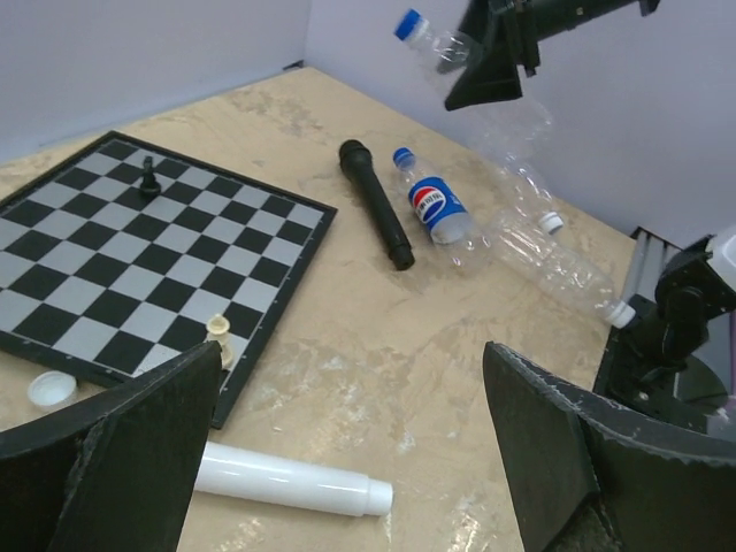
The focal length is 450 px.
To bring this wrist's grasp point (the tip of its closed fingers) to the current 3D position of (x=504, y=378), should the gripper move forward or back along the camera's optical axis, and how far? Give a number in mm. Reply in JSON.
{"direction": "back", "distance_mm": 24}

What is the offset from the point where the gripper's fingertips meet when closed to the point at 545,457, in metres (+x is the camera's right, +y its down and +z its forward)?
(0.045, 0.014, -0.053)

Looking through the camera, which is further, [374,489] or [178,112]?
[178,112]

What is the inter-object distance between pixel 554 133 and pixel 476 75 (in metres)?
0.372

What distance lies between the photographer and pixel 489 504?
385 mm

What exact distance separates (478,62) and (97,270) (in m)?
0.420

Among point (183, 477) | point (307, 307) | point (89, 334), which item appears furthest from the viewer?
point (307, 307)

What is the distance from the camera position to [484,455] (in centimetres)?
41.5

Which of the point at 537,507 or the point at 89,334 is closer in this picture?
the point at 537,507

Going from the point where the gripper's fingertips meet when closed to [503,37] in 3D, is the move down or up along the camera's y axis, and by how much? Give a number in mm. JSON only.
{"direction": "up", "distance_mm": 247}

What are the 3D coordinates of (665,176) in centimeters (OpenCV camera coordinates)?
(45.8, -16.3, 70.1)

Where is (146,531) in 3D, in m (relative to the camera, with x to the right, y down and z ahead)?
(-0.051, 0.057, 0.099)

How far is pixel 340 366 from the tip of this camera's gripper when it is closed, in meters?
0.303

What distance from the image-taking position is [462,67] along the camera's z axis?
0.458 metres

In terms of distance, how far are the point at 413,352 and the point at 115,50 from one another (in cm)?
56.5

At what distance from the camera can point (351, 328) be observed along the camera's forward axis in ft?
1.573

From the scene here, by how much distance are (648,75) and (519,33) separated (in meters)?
0.366

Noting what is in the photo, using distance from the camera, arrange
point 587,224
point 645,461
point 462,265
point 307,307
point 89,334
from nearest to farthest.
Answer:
point 645,461, point 89,334, point 307,307, point 462,265, point 587,224

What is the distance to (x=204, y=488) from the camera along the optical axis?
1.049ft

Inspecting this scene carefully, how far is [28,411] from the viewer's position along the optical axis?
345mm

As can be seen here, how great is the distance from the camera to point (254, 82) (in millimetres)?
837

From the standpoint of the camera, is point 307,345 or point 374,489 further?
point 307,345

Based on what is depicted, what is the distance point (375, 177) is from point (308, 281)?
0.201 m

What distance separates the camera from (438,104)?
83.7 centimetres

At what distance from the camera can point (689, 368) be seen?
54.9cm

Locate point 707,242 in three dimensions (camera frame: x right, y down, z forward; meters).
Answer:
(0.351, -0.040, 0.468)

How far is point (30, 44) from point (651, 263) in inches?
35.14
